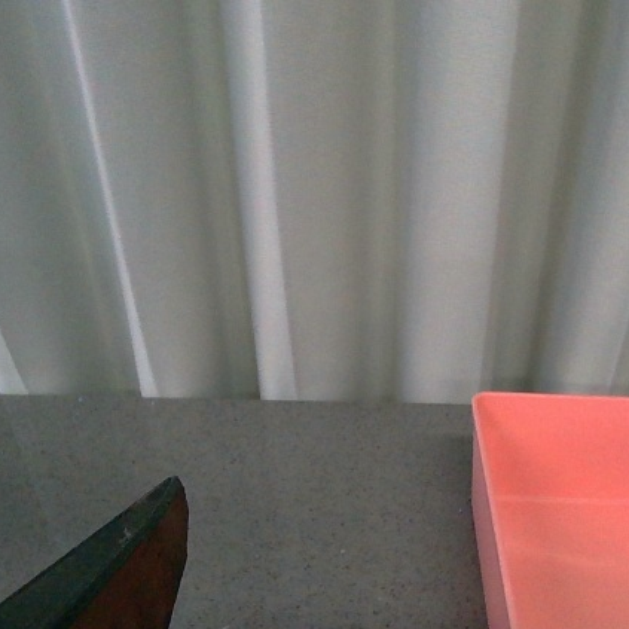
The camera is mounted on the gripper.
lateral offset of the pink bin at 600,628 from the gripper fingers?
Around 14.9 centimeters right.
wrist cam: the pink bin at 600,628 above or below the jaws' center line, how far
Moving 29.5 centimeters down aligns it.
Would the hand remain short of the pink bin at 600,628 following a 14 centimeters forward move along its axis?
yes
